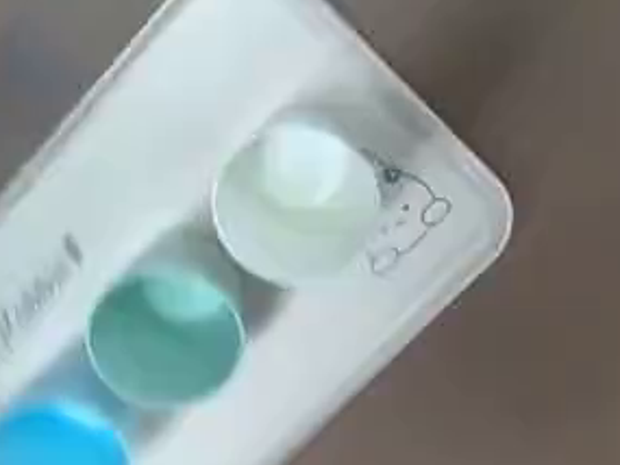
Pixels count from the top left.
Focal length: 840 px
Query: How far is the tray at pixel <218, 46> from me, looking through this camera (cm)? Reply in plain English.
Result: The camera is separated from the tray at pixel <218, 46> by 45.0cm.
Query: Estimate depth: the spot at pixel <277, 422>. Use cm. Reply in plain English.
Result: Looking through the camera, the spot at pixel <277, 422> is about 52.2cm away.
Query: How long would a straight line from the tray at pixel <218, 46> to the spot at pixel <88, 231> be (cm)? Reply in plain English.
Result: The tray at pixel <218, 46> and the spot at pixel <88, 231> are 12.5cm apart.
Query: please estimate depth for the spot at pixel <521, 329>
Use cm. Reply in plain English.
Result: The spot at pixel <521, 329> sits 50.2cm from the camera.
Query: What's the range from the camera to the spot at pixel <447, 142> (cm)? Reply in plain English.
Result: From where the picture was taken, the spot at pixel <447, 142> is about 46.5cm away.
